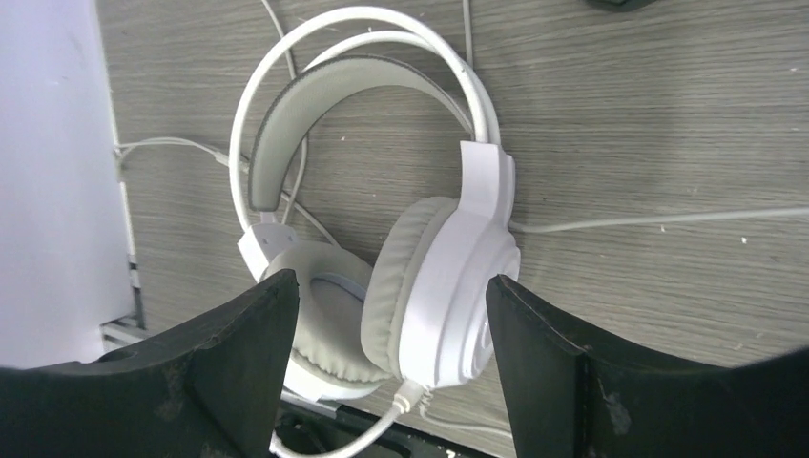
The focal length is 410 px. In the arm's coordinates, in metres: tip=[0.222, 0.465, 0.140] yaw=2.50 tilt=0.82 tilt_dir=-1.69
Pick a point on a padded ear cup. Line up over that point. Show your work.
Padded ear cup: pixel (420, 223)
Spot straight below the gripper: (431, 261)
Error right in the picture ≈ -0.011 m
Error up in the picture ≈ 0.014 m
Picture right, in the arm's axes = (cos(yaw), sin(yaw)) = (cos(2.50), sin(2.50)) = (-0.801, 0.598)
Picture up, in the arm's axes = (-sin(yaw), cos(yaw)) = (-0.598, -0.801)
Move = error right · picture right + error up · picture up = -0.011 · (-0.801, 0.598) + 0.014 · (-0.598, -0.801) = (0.000, -0.018) m
Target = tip + move = (0.222, 0.465) + (0.000, -0.018) = (0.222, 0.447) m
Distance to move = √(0.000² + (-0.018)²) = 0.018 m
Already lined up (within 0.02 m)? 0.018 < 0.02, so yes
